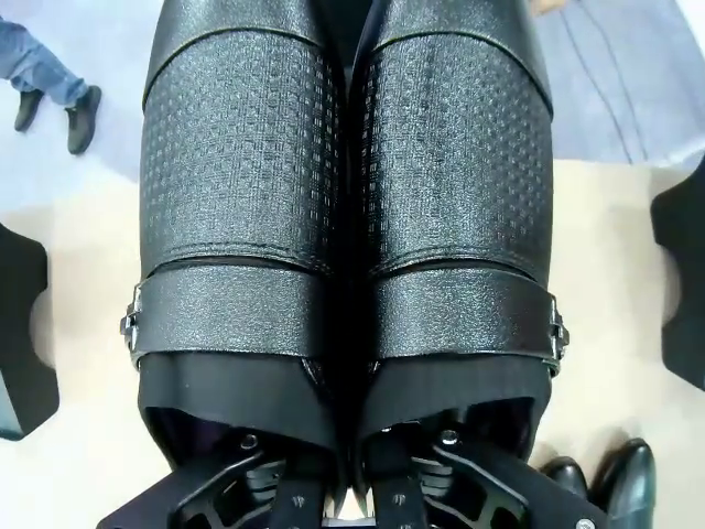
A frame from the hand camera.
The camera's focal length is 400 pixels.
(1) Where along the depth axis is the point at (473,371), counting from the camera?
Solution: 9.7 cm.
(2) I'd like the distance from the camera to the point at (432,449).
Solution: 9.8 cm.
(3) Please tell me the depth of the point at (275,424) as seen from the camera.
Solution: 9.0 cm.
